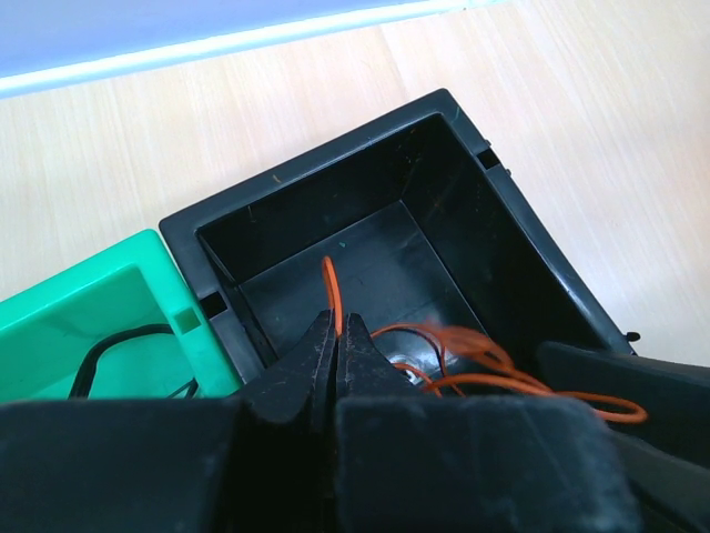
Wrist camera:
Looking at a transparency of this image from its reverse side, is the green box located at (127, 288) to the left or right?
A: right
B: left
A
If the green box located at (127, 288) were dragged vertically to the bottom of the photo, would the bottom-right quarter contain it?
A: yes
B: no
B
